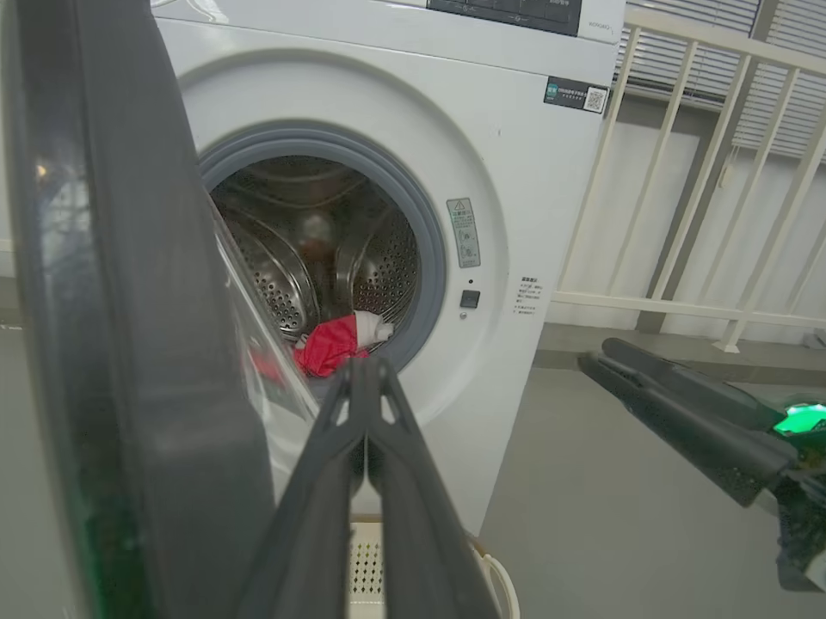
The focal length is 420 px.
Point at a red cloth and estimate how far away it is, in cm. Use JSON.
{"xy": [327, 349], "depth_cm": 58.4}
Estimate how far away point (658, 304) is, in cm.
161.4
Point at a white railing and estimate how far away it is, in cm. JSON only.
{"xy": [649, 22], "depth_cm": 114.0}
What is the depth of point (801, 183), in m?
1.391
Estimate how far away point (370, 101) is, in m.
0.417
